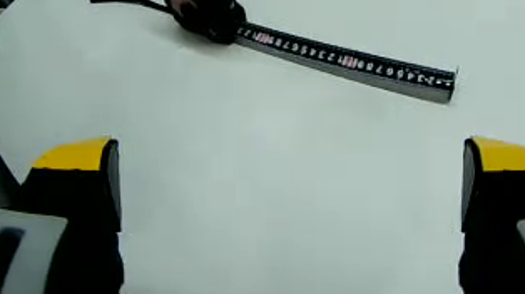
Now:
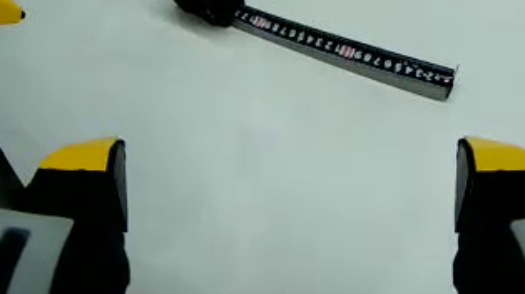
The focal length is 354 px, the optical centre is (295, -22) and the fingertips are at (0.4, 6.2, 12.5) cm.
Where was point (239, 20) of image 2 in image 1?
[242, 37]
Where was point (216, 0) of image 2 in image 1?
[218, 19]
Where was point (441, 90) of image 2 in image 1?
[443, 93]
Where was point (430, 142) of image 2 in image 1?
[432, 144]
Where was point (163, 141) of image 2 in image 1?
[163, 149]
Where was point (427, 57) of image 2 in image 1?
[427, 63]
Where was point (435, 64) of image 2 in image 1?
[436, 69]
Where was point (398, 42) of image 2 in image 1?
[398, 49]
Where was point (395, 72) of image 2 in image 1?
[397, 79]
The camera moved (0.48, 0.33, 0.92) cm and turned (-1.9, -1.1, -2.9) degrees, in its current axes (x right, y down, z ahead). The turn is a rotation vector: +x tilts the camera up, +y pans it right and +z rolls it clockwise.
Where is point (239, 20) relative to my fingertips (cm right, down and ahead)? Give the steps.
Match in image 1: (242, 37)
Lens distortion: small
With the camera's turn undone = (242, 37) rotated by (1.9, 1.1, 2.9) degrees = (247, 22)
Disparity in x = 247 - 239 = 8 px, too small to triangulate
Depth by eye ≈ 36.6 cm
Right of the camera ≈ -5.8 cm
Down from the camera ≈ 4.5 cm
From the fingertips = (right, down, depth) - fingertips = (-5.8, 4.5, 36.6) - (0.4, 6.2, 12.5) = (-6.2, -1.7, 24.1) cm
Between the fingers? no
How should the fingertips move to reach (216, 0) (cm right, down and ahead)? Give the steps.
Match in image 1: (218, 19)
Lens distortion: small
With the camera's turn undone = (218, 19) rotated by (1.9, 1.1, 2.9) degrees = (224, 3)
Disparity in x = 224 - 216 = 8 px, too small to triangulate
Depth by eye ≈ 35.5 cm
Right of the camera ≈ -8.1 cm
Down from the camera ≈ 2.3 cm
From the fingertips = (right, down, depth) - fingertips = (-8.1, 2.3, 35.5) - (0.4, 6.2, 12.5) = (-8.5, -3.9, 23.0) cm
Between the fingers? no
